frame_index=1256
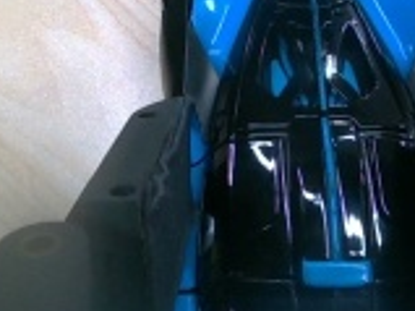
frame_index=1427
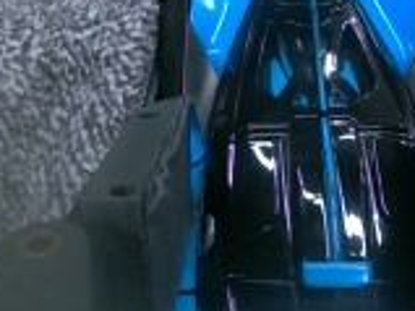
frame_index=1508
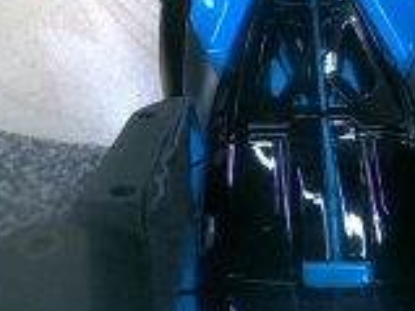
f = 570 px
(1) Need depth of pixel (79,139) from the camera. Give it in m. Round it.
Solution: ~0.14m
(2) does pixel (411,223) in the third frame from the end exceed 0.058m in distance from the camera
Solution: Yes
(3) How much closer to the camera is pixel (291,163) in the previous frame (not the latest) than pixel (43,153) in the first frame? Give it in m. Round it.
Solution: 0.06m
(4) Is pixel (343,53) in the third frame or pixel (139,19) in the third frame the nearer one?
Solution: Pixel (343,53) in the third frame
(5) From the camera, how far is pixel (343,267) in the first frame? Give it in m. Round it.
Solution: ~0.08m
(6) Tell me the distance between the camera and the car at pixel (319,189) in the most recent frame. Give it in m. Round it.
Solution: ~0.09m
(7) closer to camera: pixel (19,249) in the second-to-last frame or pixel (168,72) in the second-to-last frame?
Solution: Pixel (19,249) in the second-to-last frame
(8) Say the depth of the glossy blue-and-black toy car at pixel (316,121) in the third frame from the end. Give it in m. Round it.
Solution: ~0.09m
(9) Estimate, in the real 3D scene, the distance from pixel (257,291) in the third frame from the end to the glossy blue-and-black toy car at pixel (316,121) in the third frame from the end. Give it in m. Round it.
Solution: ~0.03m
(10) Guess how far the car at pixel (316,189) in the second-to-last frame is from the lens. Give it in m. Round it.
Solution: ~0.09m
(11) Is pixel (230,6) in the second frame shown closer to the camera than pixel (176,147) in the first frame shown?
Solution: No
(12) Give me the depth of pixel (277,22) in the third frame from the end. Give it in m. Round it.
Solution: ~0.10m
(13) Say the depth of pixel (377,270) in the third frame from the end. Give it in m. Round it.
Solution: ~0.08m
